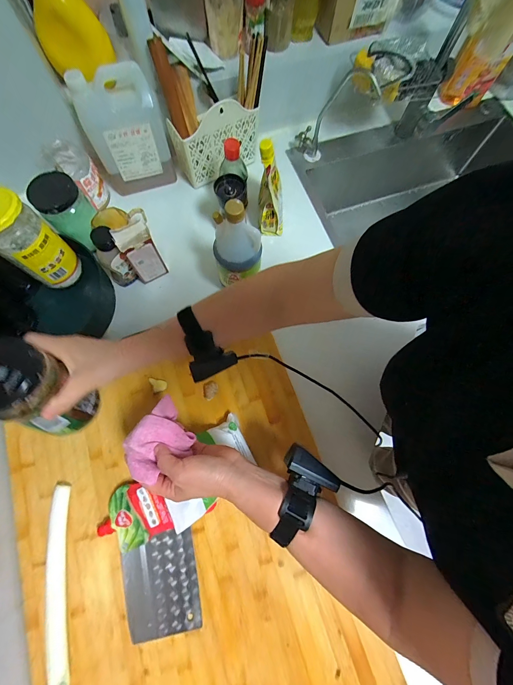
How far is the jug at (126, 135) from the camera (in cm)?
58.7
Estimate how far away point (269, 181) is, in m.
0.557
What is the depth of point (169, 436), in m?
0.352
